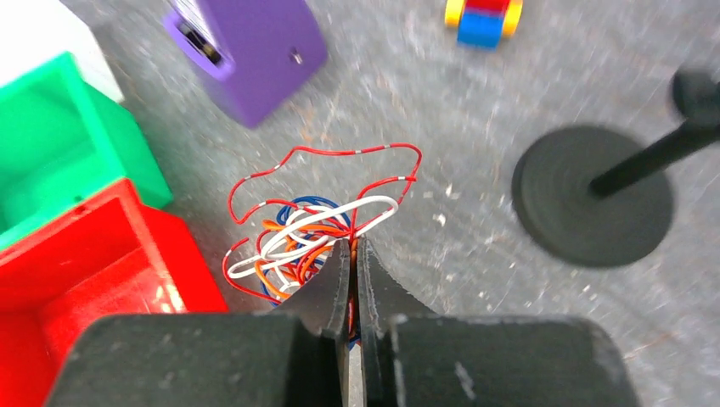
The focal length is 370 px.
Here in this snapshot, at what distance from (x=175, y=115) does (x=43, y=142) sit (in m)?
0.109

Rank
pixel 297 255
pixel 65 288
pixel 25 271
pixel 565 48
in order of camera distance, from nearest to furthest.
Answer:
pixel 297 255
pixel 25 271
pixel 65 288
pixel 565 48

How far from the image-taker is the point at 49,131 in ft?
1.020

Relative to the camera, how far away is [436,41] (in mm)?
336

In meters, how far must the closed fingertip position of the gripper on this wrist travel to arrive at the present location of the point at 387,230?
0.150

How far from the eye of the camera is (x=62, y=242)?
24.6 cm

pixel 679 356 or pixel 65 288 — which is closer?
pixel 679 356

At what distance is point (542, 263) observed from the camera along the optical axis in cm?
28.0

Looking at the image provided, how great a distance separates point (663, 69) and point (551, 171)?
5.76 inches

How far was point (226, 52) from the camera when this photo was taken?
26.5cm

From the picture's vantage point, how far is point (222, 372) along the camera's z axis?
3.1cm

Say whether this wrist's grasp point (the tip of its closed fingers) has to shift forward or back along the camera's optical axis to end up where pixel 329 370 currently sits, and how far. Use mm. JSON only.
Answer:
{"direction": "back", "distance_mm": 97}

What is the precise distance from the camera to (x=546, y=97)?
1.025 ft

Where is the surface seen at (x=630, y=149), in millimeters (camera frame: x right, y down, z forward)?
(208, -42, 277)

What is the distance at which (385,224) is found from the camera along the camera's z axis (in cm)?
29.9

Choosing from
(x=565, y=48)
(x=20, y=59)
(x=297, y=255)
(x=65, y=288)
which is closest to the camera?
(x=297, y=255)

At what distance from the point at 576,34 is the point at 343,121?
0.731 ft

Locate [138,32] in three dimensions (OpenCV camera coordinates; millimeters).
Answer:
(-224, -175, 371)

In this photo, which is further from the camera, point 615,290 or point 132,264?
point 132,264

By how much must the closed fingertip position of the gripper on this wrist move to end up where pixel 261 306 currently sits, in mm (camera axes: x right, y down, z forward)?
(-76, 64, 142)

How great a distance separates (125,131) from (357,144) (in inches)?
7.61

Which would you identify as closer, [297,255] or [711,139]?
[297,255]

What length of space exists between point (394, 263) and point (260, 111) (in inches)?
6.86

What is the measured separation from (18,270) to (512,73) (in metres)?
0.406

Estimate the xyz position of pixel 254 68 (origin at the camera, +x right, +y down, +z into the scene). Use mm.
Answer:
(-81, -106, 285)

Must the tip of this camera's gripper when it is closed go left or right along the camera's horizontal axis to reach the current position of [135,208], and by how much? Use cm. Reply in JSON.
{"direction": "left", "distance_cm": 14.2}

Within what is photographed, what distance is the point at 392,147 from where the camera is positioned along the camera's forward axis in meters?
0.314
